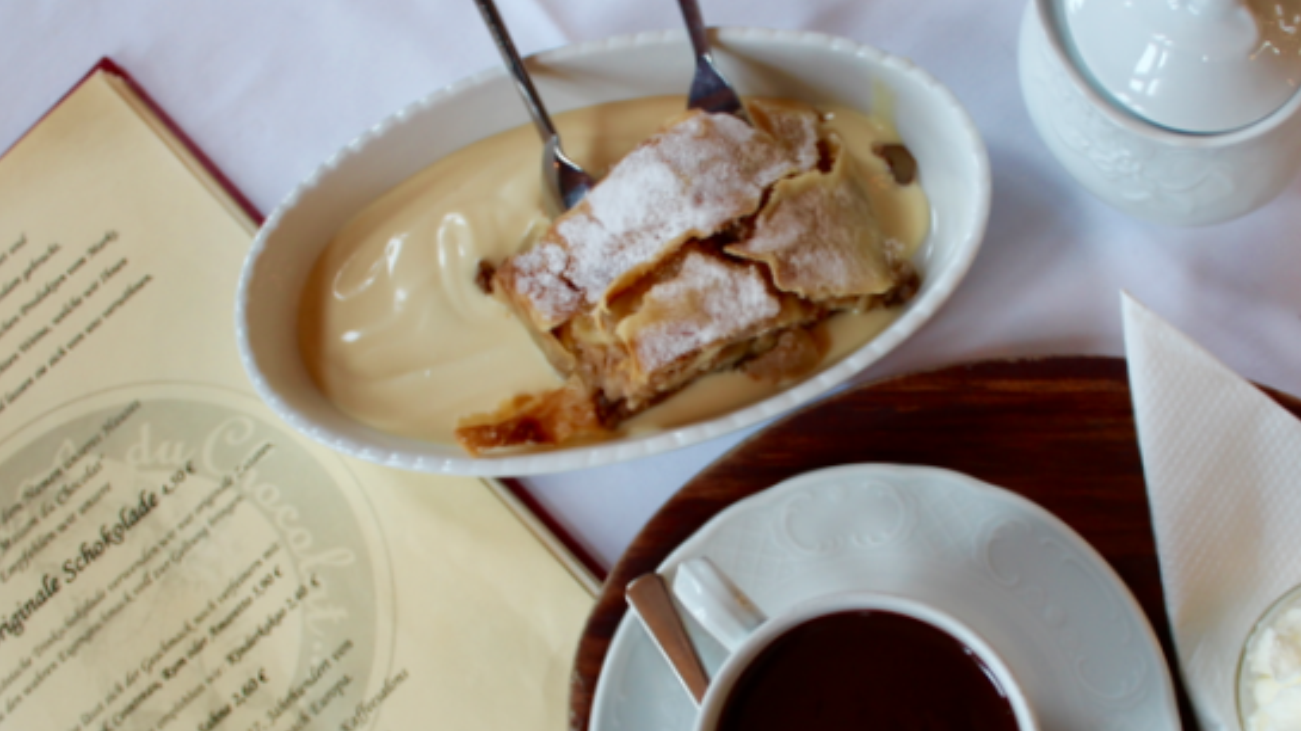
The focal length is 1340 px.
Operator: How broad is the white oval serving dish? [m]
Robot: About 0.119 m.
Operator: Measure how far the white oval serving dish at (586,87) and the white cup at (726,691) are from each other. [m]
Robot: About 0.183 m.
Operator: Need to know how long the white oval serving dish is before moving on. [m]
Robot: About 0.219 m.
